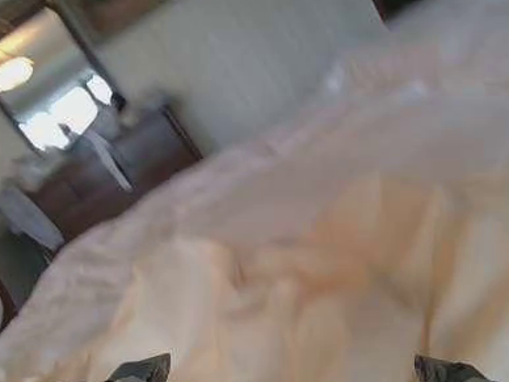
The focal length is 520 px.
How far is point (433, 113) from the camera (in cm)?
73.3
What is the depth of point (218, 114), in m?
3.587
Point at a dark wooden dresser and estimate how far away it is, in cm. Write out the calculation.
Pixel: (80, 196)
Opposite edges: (46, 215), (182, 124)
Apparent span = √((182 - 46)² + (215 - 124)²) = 164 px
Real span ≈ 99.4 cm
Depth = focal length × real span / apparent span = 520 × 99.4 / 164 = 315.2 cm
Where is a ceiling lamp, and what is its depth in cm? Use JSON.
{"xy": [13, 72], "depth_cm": 328.5}
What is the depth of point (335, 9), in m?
3.510
